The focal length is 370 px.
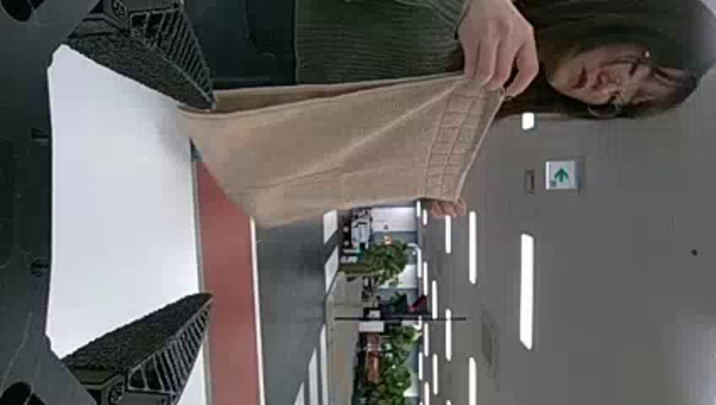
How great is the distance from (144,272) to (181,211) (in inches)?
4.33

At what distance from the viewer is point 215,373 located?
243.4 centimetres

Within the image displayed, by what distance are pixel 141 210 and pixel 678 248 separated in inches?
99.71

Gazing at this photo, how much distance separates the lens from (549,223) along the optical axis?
3.500 metres

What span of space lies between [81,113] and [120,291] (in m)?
0.188

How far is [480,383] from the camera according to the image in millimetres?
6032

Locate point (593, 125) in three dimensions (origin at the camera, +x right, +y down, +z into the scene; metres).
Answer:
(1.767, -0.566, 2.723)

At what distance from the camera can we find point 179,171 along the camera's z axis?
1.687ft

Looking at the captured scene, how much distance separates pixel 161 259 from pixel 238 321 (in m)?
2.610

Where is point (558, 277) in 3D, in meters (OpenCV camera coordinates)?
(1.842, 0.708, 3.349)

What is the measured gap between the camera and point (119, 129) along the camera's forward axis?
399 millimetres

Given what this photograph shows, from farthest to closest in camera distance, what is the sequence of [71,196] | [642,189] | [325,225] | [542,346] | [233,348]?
[325,225] → [542,346] → [233,348] → [642,189] → [71,196]

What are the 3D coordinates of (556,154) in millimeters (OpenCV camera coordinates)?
(1817, -427, 3335)

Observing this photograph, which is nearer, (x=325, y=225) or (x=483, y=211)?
(x=483, y=211)

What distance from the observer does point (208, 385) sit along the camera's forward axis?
7.628 ft

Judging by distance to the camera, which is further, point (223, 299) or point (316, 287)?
point (316, 287)

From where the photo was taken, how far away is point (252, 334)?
3099mm

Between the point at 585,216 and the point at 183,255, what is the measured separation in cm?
312.6

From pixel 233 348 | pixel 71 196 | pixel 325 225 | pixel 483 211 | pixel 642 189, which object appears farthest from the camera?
pixel 325 225

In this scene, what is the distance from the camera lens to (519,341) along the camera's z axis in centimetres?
436.4

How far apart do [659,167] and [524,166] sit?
6.631 feet

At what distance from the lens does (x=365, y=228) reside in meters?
9.907

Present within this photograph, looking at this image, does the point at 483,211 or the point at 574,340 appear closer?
the point at 574,340
